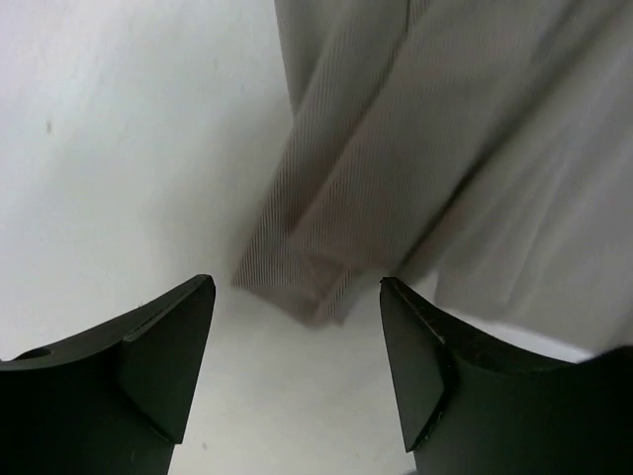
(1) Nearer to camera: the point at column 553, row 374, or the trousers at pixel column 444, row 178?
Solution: It looks like the point at column 553, row 374 is nearer.
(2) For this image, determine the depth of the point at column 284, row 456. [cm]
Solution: It's roughly 26.5 cm from the lens.
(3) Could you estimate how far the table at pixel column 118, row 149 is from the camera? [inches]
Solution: About 5.3 in from the camera.
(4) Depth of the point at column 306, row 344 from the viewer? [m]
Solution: The camera is 0.196 m from the point at column 306, row 344.
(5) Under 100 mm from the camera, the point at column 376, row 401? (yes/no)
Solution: No
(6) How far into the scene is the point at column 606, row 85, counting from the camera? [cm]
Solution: It's 12.3 cm away.
